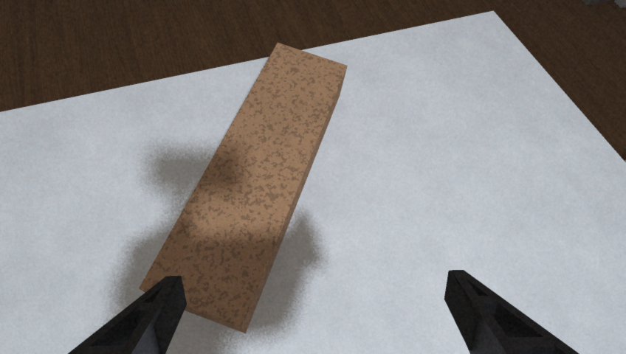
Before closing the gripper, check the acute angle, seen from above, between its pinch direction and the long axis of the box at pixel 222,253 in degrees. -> about 70°
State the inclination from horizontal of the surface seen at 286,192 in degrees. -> about 0°
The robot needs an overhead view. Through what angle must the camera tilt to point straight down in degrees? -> about 29°
